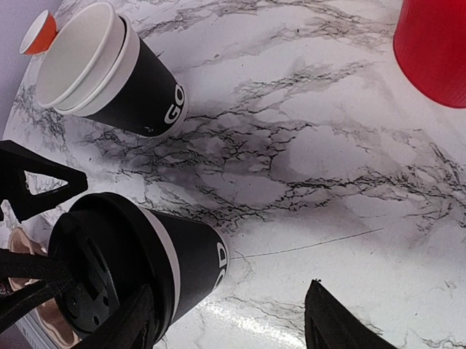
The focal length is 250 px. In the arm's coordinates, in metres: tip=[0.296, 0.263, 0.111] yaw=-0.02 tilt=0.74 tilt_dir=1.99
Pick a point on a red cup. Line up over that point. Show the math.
Red cup: pixel (429, 46)
Going straight down, the gripper lands at: (275, 262)
Error right in the picture ≈ 0.133 m
Error up in the picture ≈ 0.141 m
Picture right, in the arm's axes = (cos(yaw), sin(yaw)) = (cos(-0.02), sin(-0.02)) = (1.000, -0.020)
Picture up, in the arm's axes = (-sin(yaw), cos(yaw)) = (0.020, 1.000)
Move = error right × picture right + error up × picture up = 0.133 × (1.000, -0.020) + 0.141 × (0.020, 1.000) = (0.136, 0.138) m
New position = tip + move = (0.296, 0.263) + (0.136, 0.138) = (0.432, 0.401) m
Length of the move = √(0.136² + 0.138²) = 0.194 m
Lined up before moving (within 0.02 m)? 0.194 ≥ 0.02, so no
